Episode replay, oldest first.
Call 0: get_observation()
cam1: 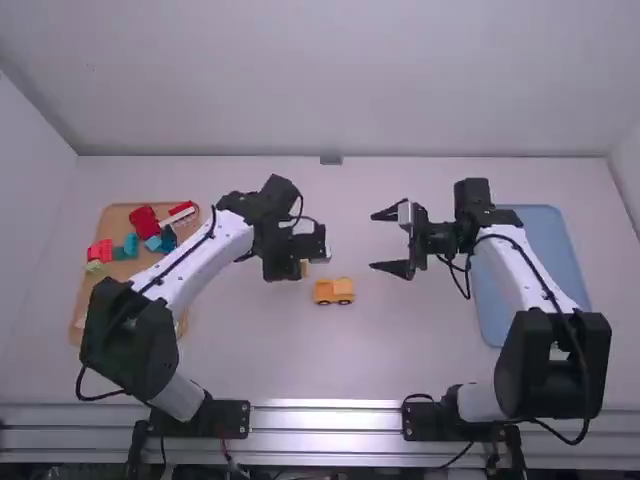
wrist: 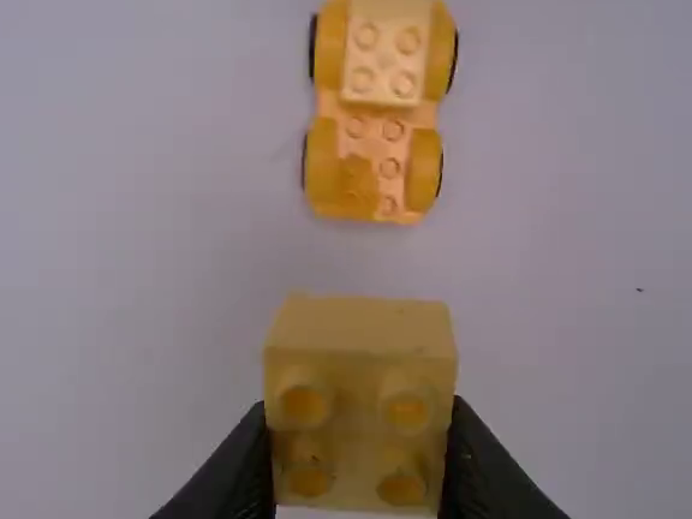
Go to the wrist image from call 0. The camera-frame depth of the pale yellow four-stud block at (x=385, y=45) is 0.176 meters.
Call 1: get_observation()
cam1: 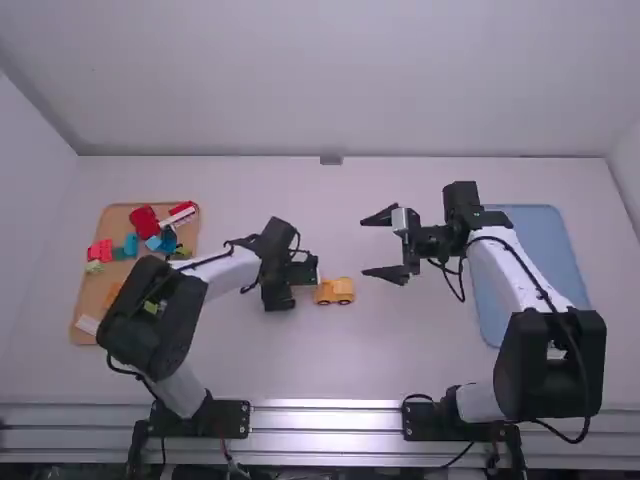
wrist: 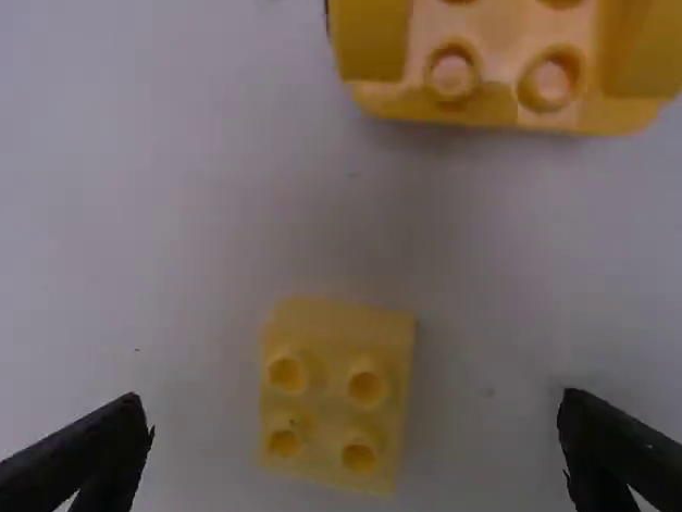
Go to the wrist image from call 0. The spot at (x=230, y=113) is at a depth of 0.217 meters.
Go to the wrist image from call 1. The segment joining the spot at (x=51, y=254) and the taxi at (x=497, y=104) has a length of 0.118 meters.
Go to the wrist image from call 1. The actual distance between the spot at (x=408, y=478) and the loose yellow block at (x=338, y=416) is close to 0.041 meters.
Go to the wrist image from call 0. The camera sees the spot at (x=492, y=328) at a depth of 0.234 meters.
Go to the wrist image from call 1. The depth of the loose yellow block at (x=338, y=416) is 0.089 meters.
